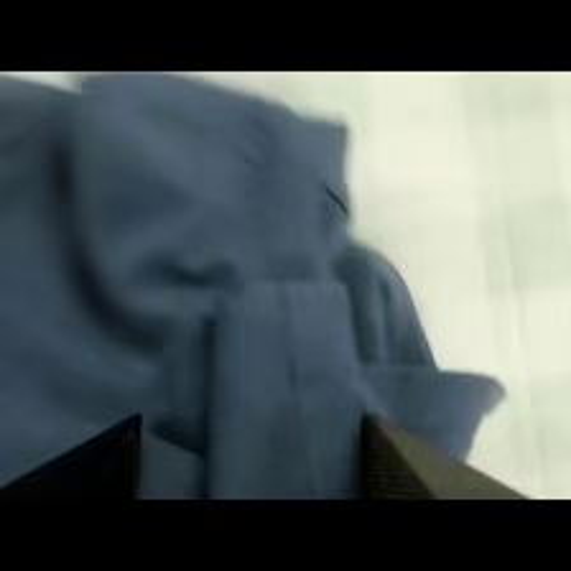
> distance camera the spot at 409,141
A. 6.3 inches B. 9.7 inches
B. 9.7 inches
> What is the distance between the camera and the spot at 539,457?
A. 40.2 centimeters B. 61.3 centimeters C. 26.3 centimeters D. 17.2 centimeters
C. 26.3 centimeters
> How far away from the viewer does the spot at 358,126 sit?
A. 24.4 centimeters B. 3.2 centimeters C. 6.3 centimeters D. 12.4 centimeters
A. 24.4 centimeters
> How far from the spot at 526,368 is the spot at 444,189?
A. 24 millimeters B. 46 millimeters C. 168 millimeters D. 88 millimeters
D. 88 millimeters
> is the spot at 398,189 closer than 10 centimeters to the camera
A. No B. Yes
A. No
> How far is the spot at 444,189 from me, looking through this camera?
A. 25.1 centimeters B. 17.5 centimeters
A. 25.1 centimeters
